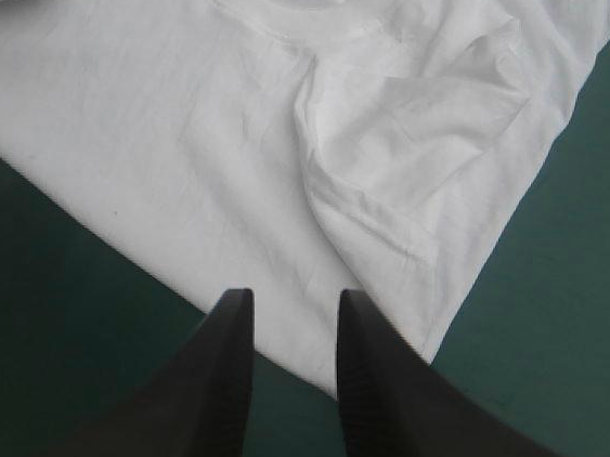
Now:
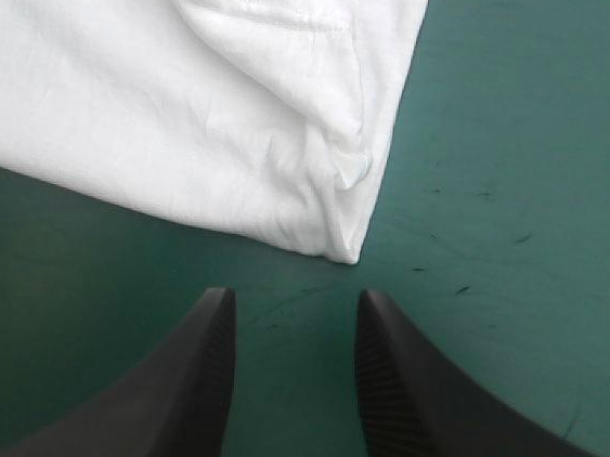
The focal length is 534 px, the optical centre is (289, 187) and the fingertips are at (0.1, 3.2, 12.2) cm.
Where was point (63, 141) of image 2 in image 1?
[195, 266]
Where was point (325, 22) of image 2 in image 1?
[418, 255]
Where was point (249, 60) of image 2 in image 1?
[353, 260]
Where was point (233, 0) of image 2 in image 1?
[351, 208]
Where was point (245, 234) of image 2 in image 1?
[317, 387]
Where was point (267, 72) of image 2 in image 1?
[365, 275]
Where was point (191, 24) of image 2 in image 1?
[314, 212]
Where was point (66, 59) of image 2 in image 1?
[210, 197]
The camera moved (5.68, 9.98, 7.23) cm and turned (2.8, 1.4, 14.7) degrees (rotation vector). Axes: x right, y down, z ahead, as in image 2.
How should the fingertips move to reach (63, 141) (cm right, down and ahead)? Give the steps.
In image 1: (195, 266)
Lens distortion: small
Corrected for the turn = (195, 266) rotated by (-2.8, -1.4, -14.7) degrees = (208, 316)
Shift in y = 316 - 141 = 175 px
Pixels from centre = 316 - 187 = 129 px
Depth = (focal length × move down - pixels from centre × move ahead) / shift = (534 × 9.98 - 129 × 7.23) / 175 = (5329.32 - 932.67) / 175 = 4396.65 / 175 = 25.1 cm
Right of the camera = (x - centre x) × depth / focal length = (63 - 289) × 25.1 / 534 = -10.6 cm
Down from the camera = (y - centre y) × depth / focal length = (141 - 187) × 25.1 / 534 = -2.2 cm
Offset = (right, down, depth) - fingertips = (-10.6, -2.2, 25.1) - (0.1, 3.2, 12.2) = (-10.7, -5.4, 12.9) cm
Would the fingertips close on that exact spot? no
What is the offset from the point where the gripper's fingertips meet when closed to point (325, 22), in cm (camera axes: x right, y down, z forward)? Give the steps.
In image 1: (418, 255)
Lens distortion: small
Corrected for the turn = (418, 255) rotated by (-2.8, -1.4, -14.7) degrees = (421, 248)
Shift in y = 248 - 22 = 226 px
Pixels from centre = 248 - 187 = 61 px
Depth = (focal length × move down - pixels from centre × move ahead) / shift = (534 × 9.98 - 61 × 7.23) / 226 = (5329.32 - 441.03) / 226 = 4888.29 / 226 = 21.6 cm
Right of the camera = (x - centre x) × depth / focal length = (325 - 289) × 21.6 / 534 = 1.5 cm
Down from the camera = (y - centre y) × depth / focal length = (22 - 187) × 21.6 / 534 = -6.7 cm
Offset = (right, down, depth) - fingertips = (1.5, -6.7, 21.6) - (0.1, 3.2, 12.2) = (1.4, -9.9, 9.4) cm
Would the fingertips close on that exact spot? no
